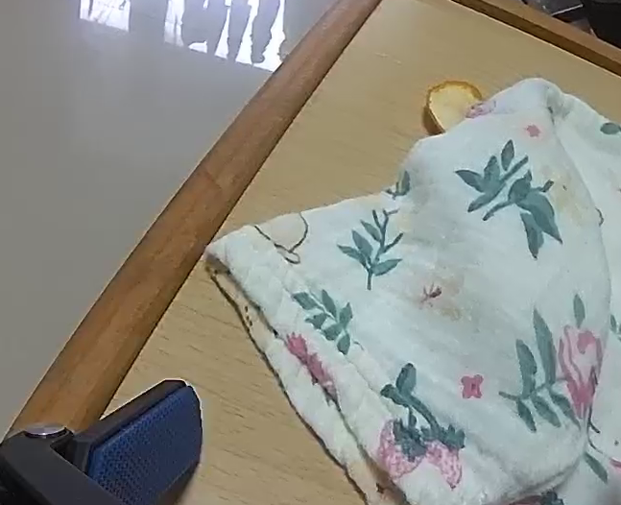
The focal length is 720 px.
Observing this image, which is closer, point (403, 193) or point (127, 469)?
point (127, 469)

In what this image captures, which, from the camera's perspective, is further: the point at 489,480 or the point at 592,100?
the point at 592,100

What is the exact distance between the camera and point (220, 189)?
0.21 m

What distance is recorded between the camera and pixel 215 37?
1.13m

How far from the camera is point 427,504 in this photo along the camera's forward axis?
14.5 centimetres

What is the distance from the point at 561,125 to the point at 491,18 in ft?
0.33

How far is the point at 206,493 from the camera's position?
0.15 meters

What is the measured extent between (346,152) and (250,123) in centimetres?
3.4

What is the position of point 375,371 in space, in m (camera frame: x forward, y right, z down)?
(0.176, 0.016, 0.029)

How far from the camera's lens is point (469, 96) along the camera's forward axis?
10.99 inches

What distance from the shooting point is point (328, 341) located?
181 mm

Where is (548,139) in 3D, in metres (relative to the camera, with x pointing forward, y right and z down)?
(0.218, 0.075, -0.036)

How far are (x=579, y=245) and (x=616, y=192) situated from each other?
79 mm

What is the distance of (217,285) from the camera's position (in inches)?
7.64

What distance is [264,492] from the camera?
6.16 inches

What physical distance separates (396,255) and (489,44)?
16.8cm

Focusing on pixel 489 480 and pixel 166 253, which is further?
pixel 166 253

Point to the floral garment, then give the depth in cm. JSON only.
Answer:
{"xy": [538, 303], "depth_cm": 17.6}
